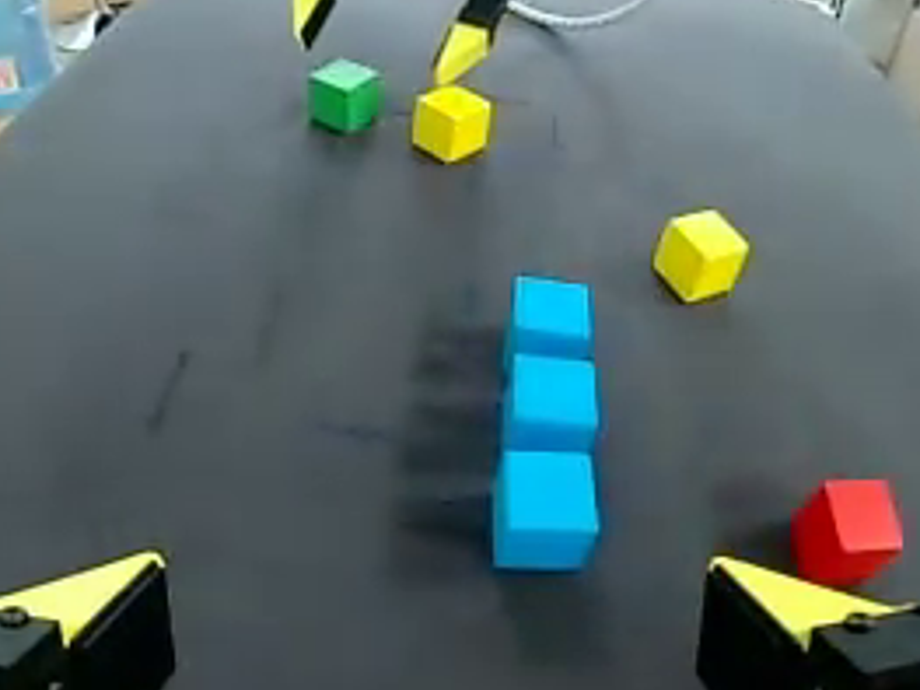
Does the yellow cube at (697, 257) need moving right or left to be centred horizontally in the frame?
left
does moving the green cube at (341, 92) to the blue cube at (543, 495) mean bringing it closer to the camera or farther from the camera?
closer
Left or right: which way does the green cube at (341, 92) travel to reach the yellow cube at (697, 257) in this shot?
right
In the image, should the yellow cube at (697, 257) move up or down to reach the blue cube at (543, 495)?
down
For the green cube at (341, 92) to reach the yellow cube at (697, 257), which vertical direction in the image does it need to move?
down
Is the blue cube at (543, 495) narrow enough to be grasped by fingers that can open only to 14mm?
no
To get to the green cube at (341, 92), must the blue cube at (543, 495) move right or left in the picture?
left
